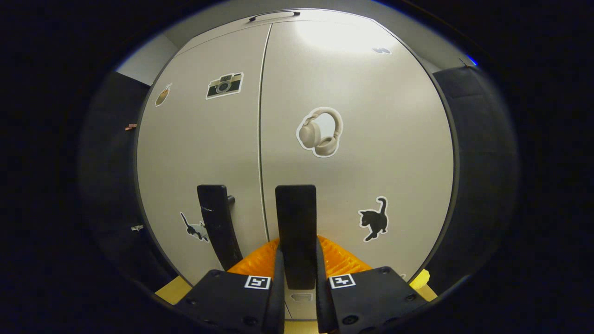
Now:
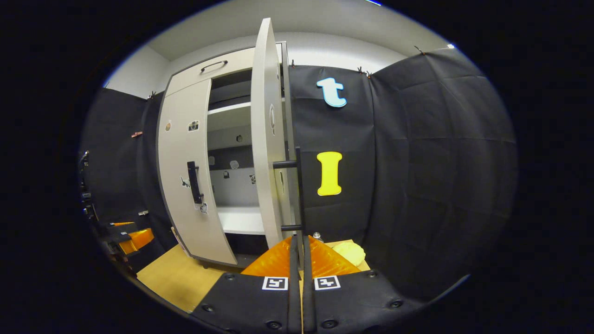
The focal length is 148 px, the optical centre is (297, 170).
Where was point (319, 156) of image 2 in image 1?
hidden
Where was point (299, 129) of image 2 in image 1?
hidden
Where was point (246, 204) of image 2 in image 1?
hidden
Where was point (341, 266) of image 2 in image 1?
on the gripper
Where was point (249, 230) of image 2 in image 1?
hidden
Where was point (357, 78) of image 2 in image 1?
hidden
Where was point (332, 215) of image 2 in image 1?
hidden
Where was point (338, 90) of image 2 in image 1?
hidden
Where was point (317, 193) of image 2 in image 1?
hidden
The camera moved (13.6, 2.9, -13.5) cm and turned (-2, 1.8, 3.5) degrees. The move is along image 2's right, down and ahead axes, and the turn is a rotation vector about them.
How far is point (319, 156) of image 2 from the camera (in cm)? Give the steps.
In image 1: hidden, so can't triangulate
Depth by eye ≈ 86.9 cm
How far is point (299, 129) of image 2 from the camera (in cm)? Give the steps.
In image 1: hidden, so can't triangulate
Depth by eye ≈ 83.7 cm
